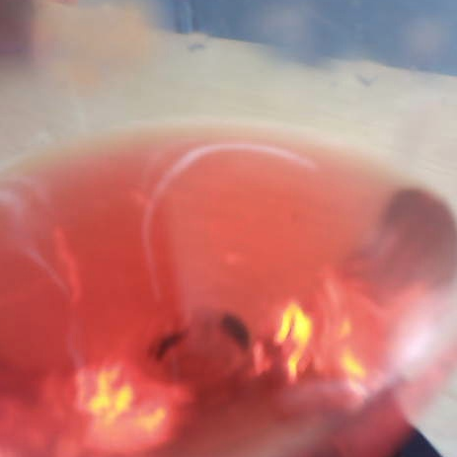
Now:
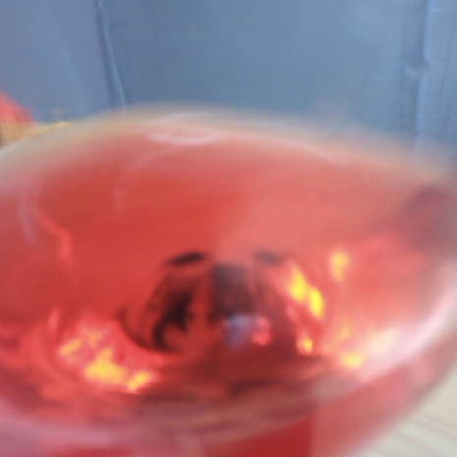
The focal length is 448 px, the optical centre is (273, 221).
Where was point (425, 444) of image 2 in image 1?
out of view
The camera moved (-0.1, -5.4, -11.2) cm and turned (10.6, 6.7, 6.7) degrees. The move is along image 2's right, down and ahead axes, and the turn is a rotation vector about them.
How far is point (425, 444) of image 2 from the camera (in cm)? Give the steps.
Same point in image 1: out of view, so can't triangulate
Depth by eye ≈ 29.2 cm
